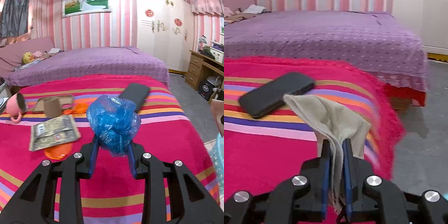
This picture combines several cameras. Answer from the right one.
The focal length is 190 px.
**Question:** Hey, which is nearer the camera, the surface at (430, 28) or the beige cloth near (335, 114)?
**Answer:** The beige cloth near (335, 114)

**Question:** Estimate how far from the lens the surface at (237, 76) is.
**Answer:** 43.0 cm

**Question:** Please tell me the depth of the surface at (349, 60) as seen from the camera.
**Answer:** 100.1 cm

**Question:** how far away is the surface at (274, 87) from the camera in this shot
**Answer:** 36.8 cm

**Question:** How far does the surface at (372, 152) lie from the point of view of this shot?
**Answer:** 29.7 cm

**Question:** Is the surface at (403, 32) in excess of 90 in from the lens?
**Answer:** No

